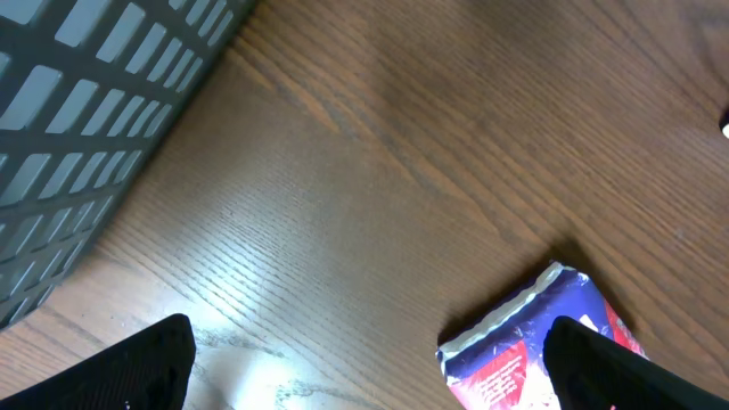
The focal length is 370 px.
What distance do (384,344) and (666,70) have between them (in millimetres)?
340

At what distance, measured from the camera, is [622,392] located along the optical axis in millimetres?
67

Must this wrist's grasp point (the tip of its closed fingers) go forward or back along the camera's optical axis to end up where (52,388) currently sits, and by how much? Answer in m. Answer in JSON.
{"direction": "back", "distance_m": 0.036}

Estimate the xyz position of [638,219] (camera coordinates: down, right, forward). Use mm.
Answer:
(12, 243, 327)

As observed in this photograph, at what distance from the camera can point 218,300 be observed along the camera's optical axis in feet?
0.993

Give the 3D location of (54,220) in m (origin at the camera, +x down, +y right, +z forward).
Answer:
(0.008, -0.166, 0.195)

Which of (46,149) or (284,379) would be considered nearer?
(46,149)

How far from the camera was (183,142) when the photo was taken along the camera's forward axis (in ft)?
0.950

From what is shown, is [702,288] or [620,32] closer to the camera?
[620,32]

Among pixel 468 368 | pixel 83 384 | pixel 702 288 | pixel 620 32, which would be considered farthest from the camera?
pixel 702 288

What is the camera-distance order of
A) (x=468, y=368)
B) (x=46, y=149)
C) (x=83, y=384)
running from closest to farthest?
1. (x=83, y=384)
2. (x=46, y=149)
3. (x=468, y=368)

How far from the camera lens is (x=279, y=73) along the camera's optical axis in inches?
11.43

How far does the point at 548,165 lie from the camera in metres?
0.315

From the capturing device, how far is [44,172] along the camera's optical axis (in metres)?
0.159

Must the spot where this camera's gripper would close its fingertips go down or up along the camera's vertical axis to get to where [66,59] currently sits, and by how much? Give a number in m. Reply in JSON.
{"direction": "up", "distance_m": 0.086}

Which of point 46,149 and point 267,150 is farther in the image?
point 267,150

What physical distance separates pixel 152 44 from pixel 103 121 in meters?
0.044

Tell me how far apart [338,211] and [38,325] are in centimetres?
25.7

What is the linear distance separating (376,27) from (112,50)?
0.647ft

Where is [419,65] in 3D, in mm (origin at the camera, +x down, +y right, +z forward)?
(-113, 43, 298)

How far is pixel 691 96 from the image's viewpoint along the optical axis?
32.0 centimetres

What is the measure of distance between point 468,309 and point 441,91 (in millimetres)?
186

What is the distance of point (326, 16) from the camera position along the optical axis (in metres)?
0.289

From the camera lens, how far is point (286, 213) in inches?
11.84

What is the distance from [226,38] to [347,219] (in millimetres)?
163

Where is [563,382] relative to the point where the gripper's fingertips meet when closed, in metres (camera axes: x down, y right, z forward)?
(0.008, 0.048, -0.009)

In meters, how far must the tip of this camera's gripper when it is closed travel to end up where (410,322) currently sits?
0.236
